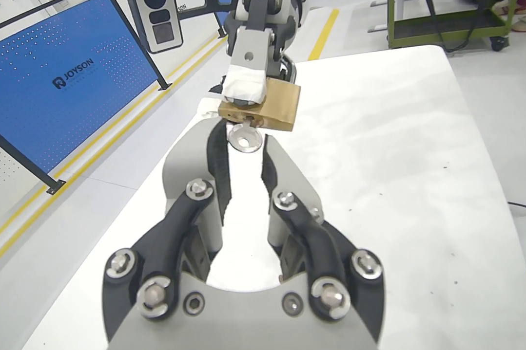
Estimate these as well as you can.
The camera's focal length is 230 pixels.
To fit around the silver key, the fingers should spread 1.8 centimeters.
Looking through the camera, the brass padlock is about 13.2 centimeters away.
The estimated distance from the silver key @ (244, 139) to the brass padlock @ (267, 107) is 2.2 centimeters.
